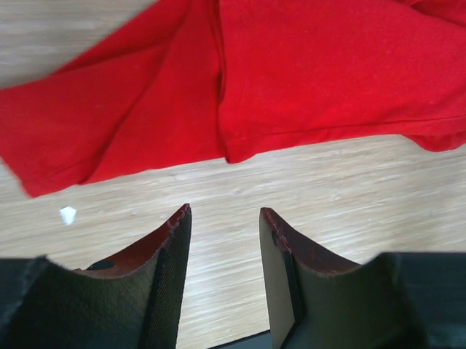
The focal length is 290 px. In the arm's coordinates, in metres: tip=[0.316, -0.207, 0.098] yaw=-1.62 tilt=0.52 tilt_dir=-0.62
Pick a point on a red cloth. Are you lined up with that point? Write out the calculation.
Red cloth: pixel (201, 80)
Going straight down, the gripper lands at: (196, 155)
Gap right in the picture ≈ 0.005 m
Gap up in the picture ≈ 0.056 m
Picture right, in the arm's axes = (cos(yaw), sin(yaw)) = (cos(-1.62), sin(-1.62)) = (-0.049, -0.999)
Picture up, in the arm's axes = (-sin(yaw), cos(yaw)) = (0.999, -0.049)
Move = gap right × picture right + gap up × picture up = 0.005 × (-0.049, -0.999) + 0.056 × (0.999, -0.049) = (0.056, -0.008) m
New position = tip + move = (0.316, -0.207) + (0.056, -0.008) = (0.372, -0.215) m
Distance to move = √(0.056² + (-0.008)²) = 0.057 m
Lined up (within 0.02 m)? 0.057 ≥ 0.02, so no
